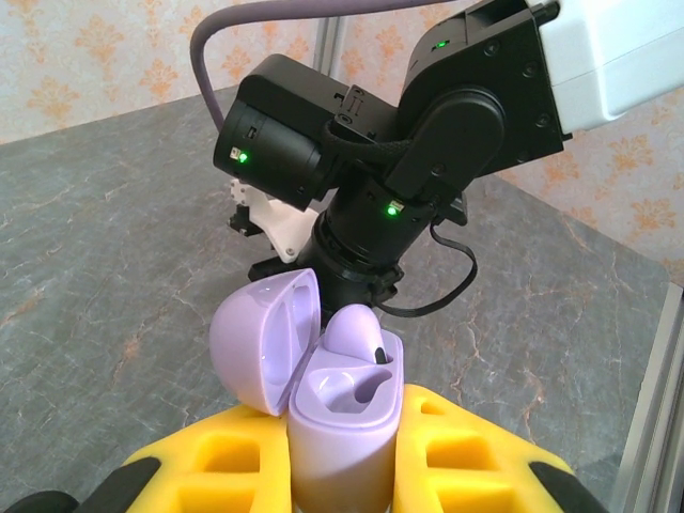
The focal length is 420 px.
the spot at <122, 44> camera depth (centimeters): 54.4
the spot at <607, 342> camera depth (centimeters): 44.7
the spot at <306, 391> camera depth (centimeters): 7.5
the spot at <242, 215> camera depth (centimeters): 32.0
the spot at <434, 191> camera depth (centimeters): 19.9
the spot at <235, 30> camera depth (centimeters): 66.3
